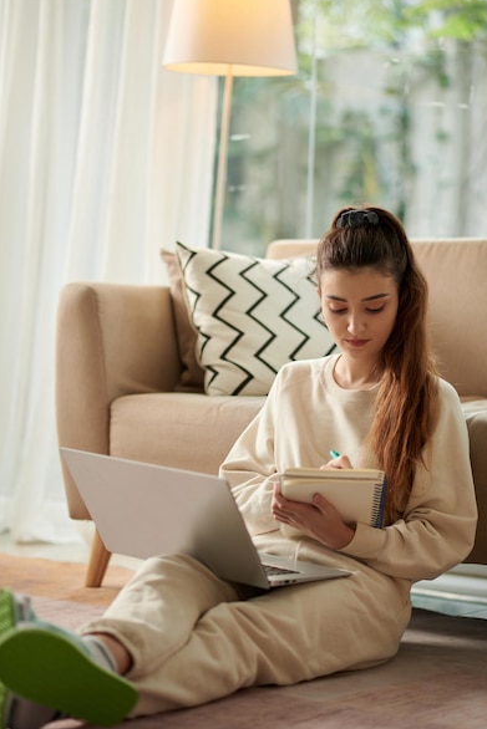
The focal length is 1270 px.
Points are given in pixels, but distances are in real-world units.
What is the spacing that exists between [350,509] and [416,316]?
0.36 m

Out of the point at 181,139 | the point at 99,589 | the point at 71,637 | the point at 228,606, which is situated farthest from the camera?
the point at 181,139

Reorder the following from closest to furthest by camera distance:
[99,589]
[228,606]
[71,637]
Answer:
[71,637], [228,606], [99,589]

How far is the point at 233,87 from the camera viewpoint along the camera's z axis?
4022mm

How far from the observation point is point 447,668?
2.01 metres

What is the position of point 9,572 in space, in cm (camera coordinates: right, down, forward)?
(-54, 48, 291)

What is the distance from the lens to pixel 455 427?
2.01 meters

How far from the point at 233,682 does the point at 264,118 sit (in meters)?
2.57

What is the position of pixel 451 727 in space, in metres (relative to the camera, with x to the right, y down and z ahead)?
(0.27, 0.48, 1.66)

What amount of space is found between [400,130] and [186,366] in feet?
3.94

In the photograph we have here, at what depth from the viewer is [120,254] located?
11.9 feet

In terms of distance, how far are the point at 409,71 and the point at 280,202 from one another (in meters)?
0.56

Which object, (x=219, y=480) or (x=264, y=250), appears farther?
(x=264, y=250)

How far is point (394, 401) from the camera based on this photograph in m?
1.99

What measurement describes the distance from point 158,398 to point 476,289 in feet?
2.50

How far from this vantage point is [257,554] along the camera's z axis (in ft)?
5.68

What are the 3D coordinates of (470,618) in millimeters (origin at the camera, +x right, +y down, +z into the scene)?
(447, 502, 2498)

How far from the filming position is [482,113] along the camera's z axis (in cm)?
362

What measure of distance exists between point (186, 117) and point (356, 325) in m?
1.91

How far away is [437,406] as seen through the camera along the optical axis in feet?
6.58

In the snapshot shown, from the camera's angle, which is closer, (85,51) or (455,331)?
(455,331)

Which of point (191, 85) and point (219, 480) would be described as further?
point (191, 85)

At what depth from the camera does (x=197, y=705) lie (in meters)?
1.69
